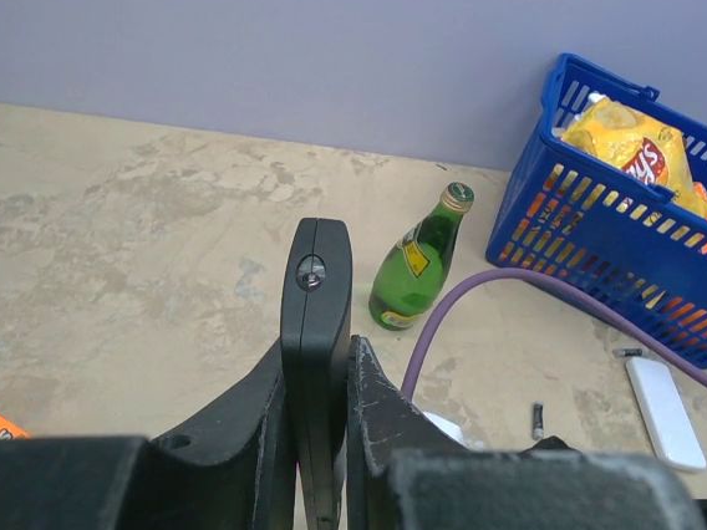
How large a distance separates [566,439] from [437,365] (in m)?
0.157

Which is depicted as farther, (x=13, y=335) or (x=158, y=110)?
(x=158, y=110)

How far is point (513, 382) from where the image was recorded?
0.543m

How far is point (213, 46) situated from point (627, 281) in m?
0.588

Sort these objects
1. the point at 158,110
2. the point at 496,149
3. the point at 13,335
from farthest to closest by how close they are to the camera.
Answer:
the point at 496,149
the point at 158,110
the point at 13,335

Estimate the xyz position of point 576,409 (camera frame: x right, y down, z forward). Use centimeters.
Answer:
(25.1, 16.3, 54.3)

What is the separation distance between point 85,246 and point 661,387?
0.675 metres

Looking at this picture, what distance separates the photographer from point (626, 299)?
0.607 metres

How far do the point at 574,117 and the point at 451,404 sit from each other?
462 mm

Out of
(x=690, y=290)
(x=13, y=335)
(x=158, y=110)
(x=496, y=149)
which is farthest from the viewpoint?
(x=496, y=149)

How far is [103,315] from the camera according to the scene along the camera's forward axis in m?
0.458

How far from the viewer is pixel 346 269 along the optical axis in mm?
95

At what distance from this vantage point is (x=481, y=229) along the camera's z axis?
70.7cm

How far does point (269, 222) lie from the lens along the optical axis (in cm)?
60.0

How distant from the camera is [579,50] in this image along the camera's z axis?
2.252 ft

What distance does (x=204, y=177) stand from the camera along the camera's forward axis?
619 mm

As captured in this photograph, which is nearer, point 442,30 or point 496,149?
point 442,30

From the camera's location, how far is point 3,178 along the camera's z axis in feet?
1.731

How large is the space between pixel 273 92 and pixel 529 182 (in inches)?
14.08

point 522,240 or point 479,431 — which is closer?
point 479,431

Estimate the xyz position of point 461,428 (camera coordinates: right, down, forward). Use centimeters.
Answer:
(10.8, 16.5, 48.8)

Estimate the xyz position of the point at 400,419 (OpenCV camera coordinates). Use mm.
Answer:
(8, 27, 84)

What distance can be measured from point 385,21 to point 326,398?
61.8 centimetres
